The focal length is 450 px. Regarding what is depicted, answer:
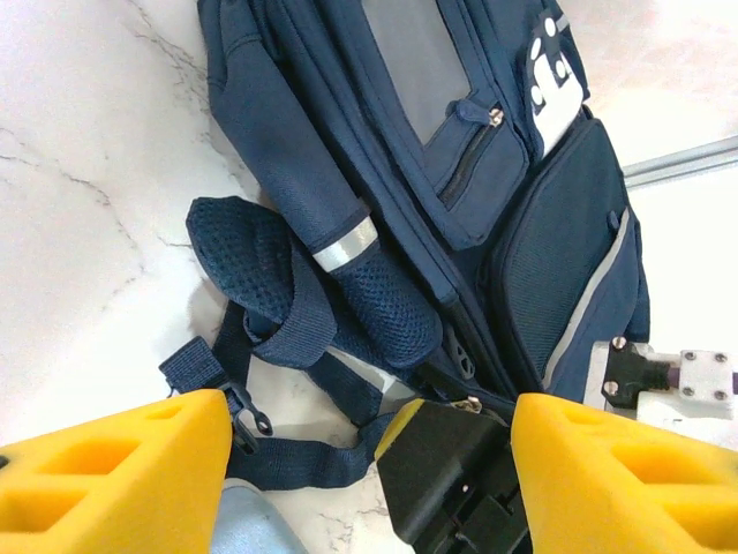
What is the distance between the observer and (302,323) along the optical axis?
0.18m

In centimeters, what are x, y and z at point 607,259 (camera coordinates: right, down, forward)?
(19.8, -1.3, 37.1)

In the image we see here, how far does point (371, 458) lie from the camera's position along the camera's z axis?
246 mm

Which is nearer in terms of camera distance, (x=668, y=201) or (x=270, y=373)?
(x=270, y=373)

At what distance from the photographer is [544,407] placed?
8.2 centimetres

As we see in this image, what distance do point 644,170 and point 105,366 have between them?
0.81 m

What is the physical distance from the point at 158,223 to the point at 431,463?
0.15 metres

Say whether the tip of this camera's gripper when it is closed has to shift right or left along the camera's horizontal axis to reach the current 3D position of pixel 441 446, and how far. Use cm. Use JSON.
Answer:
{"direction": "right", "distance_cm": 2.9}

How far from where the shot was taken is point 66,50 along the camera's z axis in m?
0.17

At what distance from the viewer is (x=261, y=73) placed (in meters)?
0.18

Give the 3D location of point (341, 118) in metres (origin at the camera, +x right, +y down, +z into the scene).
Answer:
(-0.012, -0.071, 0.204)

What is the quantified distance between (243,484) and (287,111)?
149 mm

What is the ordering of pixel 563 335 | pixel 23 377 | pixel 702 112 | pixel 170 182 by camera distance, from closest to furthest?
1. pixel 23 377
2. pixel 170 182
3. pixel 563 335
4. pixel 702 112

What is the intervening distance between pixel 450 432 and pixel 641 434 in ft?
0.40

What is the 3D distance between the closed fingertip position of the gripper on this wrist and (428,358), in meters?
0.14

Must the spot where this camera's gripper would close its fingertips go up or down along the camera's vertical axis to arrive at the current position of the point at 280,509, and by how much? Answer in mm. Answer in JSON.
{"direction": "down", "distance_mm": 83}

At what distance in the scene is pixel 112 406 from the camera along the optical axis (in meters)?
0.17

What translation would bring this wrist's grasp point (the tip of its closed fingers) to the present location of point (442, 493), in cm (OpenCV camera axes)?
(2.8, 5.5, 8.0)

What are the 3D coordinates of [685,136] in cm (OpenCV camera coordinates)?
(46.7, -20.3, 65.5)

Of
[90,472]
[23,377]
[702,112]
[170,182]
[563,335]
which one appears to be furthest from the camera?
[702,112]

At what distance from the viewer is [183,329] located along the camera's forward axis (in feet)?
0.63

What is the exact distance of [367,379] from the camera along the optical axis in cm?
26.3

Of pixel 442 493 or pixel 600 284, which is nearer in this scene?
pixel 442 493

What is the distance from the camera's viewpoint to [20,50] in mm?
162

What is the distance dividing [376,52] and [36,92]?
146 millimetres

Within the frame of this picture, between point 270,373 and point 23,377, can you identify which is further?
point 270,373

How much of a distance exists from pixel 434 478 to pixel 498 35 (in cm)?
29.9
